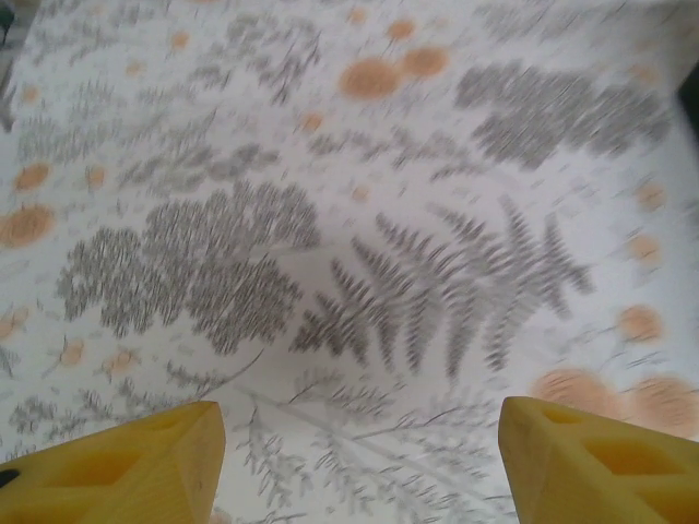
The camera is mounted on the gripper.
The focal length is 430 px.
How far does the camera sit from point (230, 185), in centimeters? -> Maybe 26.6 centimeters.
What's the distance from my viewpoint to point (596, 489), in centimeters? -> It's 5.8 centimeters away.
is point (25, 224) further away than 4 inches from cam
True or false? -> true
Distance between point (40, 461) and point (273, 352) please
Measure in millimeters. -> I'd say 152 millimeters.
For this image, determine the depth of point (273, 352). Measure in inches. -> 8.6 inches or so.
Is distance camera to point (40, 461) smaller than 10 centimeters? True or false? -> true
